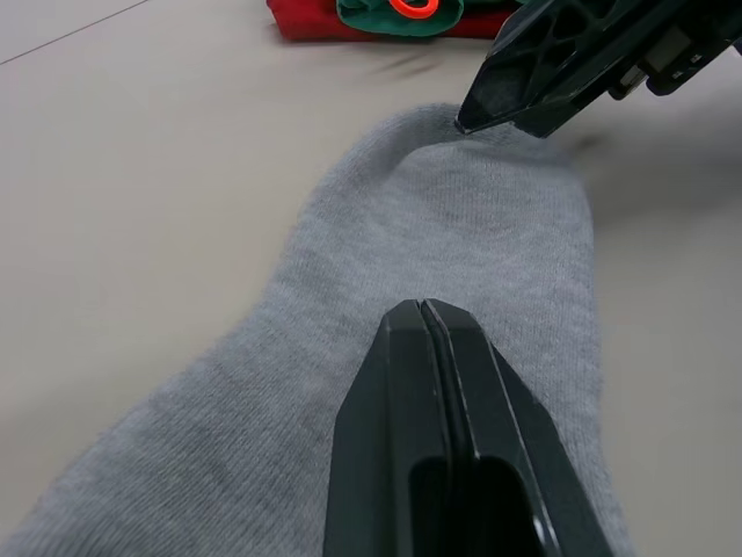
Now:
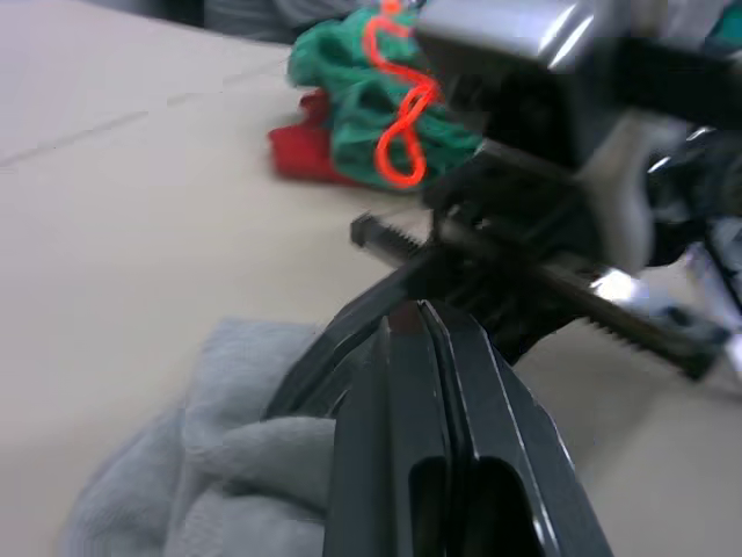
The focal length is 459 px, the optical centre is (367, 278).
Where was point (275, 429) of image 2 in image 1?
moved
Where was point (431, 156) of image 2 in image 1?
out of view
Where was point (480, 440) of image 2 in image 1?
on the gripper
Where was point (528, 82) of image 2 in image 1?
out of view
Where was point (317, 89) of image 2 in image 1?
out of view
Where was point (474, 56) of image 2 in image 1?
out of view
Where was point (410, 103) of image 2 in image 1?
out of view
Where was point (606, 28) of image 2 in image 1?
out of view
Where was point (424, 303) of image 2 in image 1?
on the gripper
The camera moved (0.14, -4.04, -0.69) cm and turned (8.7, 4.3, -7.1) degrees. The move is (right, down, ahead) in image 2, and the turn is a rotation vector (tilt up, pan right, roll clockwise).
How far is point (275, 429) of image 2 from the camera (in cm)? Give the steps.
Match in image 1: it moved, so can't triangulate
Depth by eye ~ 8.6 cm
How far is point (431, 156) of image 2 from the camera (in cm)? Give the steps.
Match in image 1: out of view, so can't triangulate
Depth by eye ~ 27.5 cm
